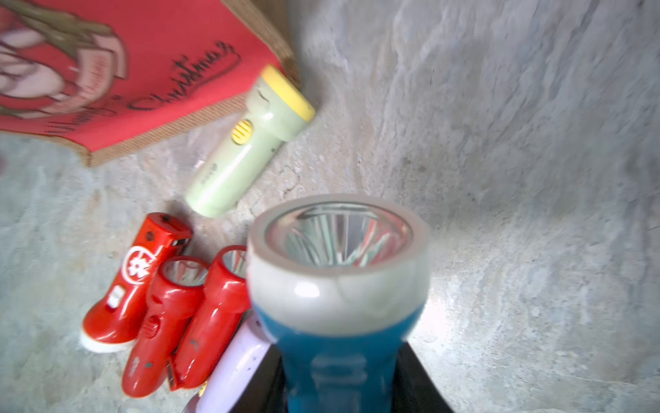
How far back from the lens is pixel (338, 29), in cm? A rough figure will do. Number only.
20
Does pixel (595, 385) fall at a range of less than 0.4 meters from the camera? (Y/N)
Y.
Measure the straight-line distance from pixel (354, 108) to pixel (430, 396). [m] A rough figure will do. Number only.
0.18
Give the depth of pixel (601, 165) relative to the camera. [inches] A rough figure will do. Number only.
6
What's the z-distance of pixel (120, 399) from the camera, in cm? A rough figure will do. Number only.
25
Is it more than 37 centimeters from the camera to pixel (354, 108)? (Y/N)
N.
